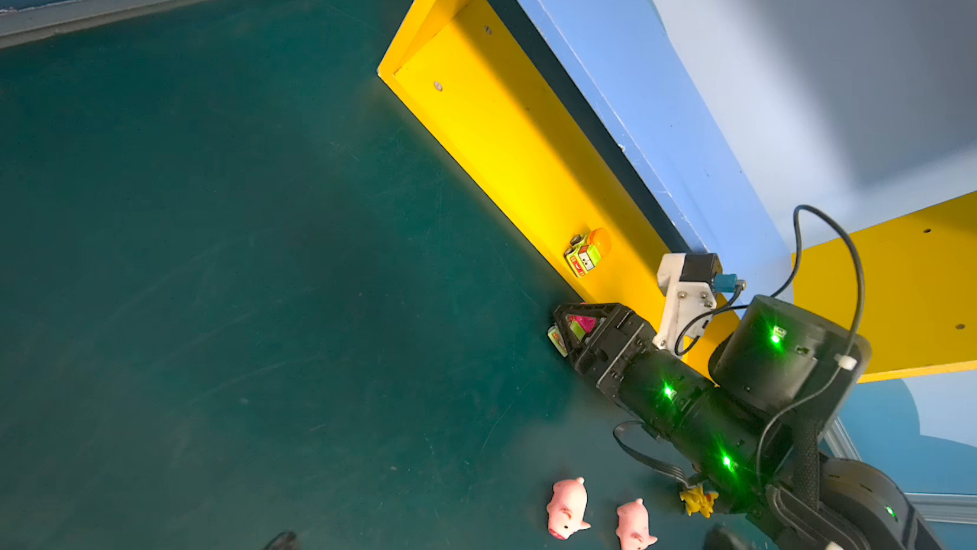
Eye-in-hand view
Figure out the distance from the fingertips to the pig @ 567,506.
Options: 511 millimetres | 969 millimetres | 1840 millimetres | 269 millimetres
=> 269 millimetres
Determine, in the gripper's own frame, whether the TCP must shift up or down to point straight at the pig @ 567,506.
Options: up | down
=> down
